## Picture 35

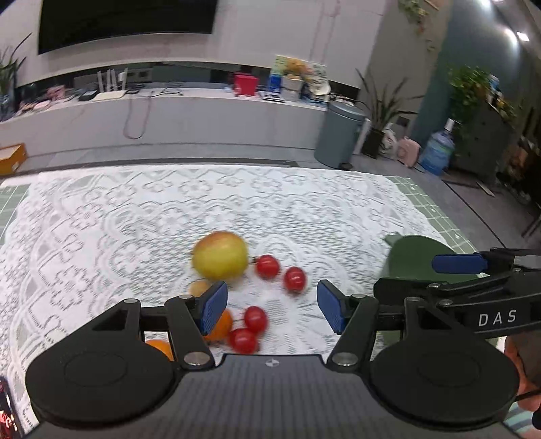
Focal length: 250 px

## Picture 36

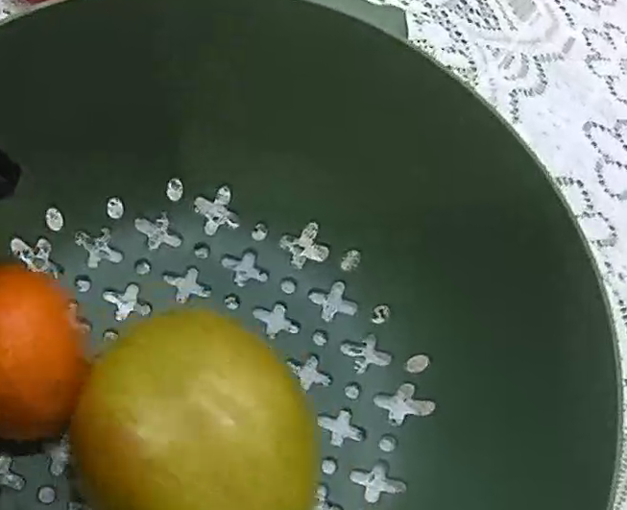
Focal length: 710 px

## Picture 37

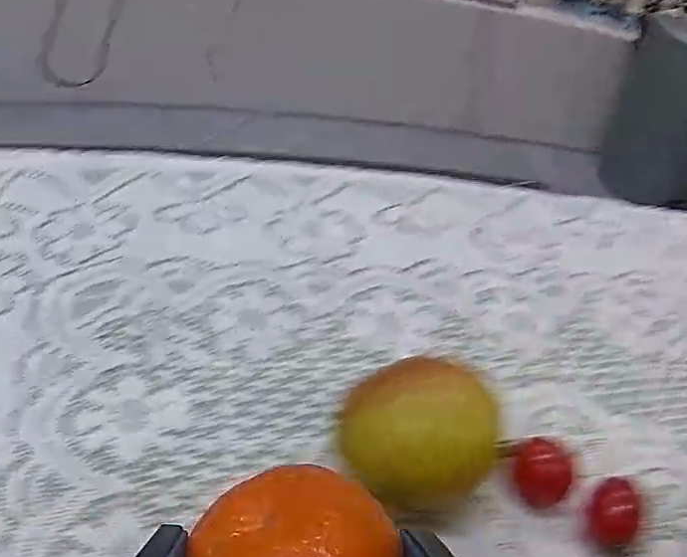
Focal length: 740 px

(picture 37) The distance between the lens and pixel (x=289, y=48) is 1509 mm.
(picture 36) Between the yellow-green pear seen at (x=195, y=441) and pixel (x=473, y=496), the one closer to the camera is the yellow-green pear seen at (x=195, y=441).
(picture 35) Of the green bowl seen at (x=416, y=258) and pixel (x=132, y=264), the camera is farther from the green bowl seen at (x=416, y=258).
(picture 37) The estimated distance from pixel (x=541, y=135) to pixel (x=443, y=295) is 1375 mm.
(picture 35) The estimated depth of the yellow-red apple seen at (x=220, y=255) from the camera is 277 mm.
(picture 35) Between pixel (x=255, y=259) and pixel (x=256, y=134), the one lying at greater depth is pixel (x=256, y=134).
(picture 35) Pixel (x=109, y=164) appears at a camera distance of 1172 mm.
